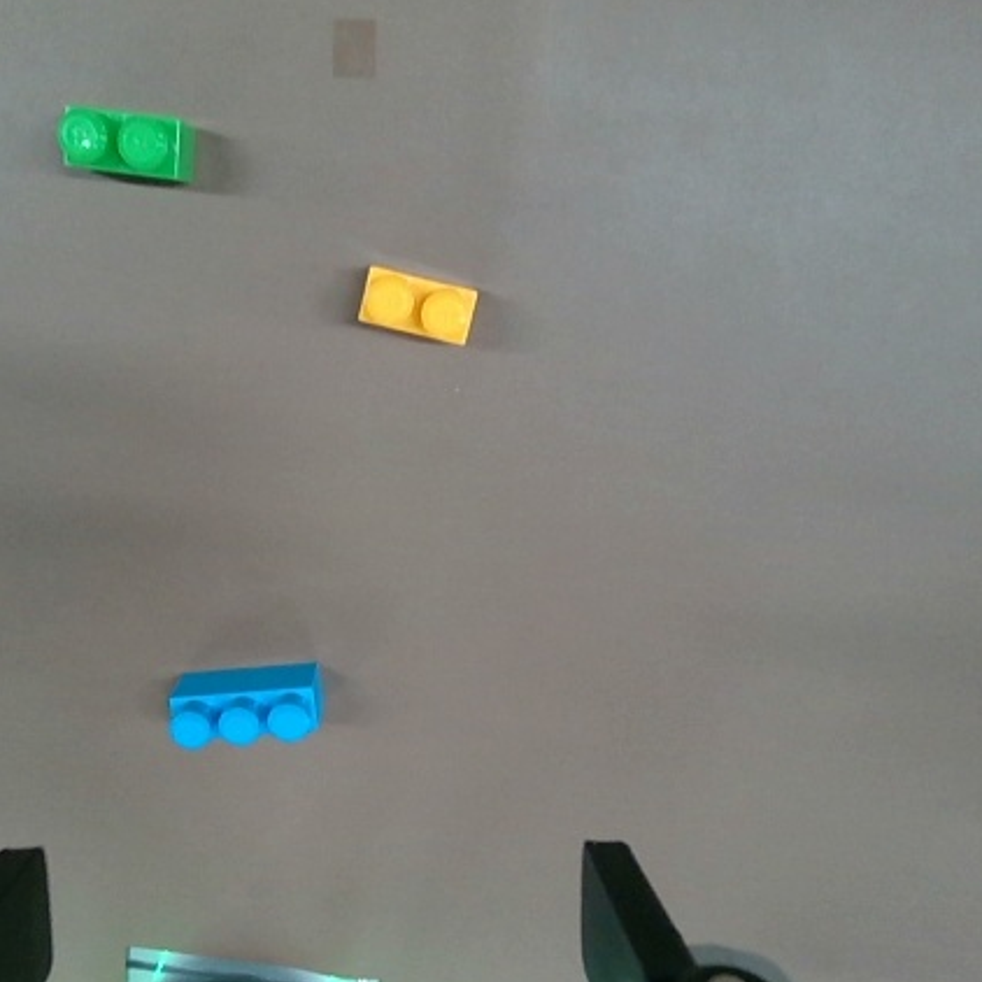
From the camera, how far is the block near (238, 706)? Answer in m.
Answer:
0.581 m.
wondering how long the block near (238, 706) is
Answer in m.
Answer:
0.097 m.
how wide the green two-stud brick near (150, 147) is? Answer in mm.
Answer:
30 mm.
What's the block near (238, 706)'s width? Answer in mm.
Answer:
51 mm.
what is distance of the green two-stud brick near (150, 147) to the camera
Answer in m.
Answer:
0.471 m.
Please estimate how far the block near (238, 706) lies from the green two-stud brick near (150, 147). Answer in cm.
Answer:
33.5 cm.
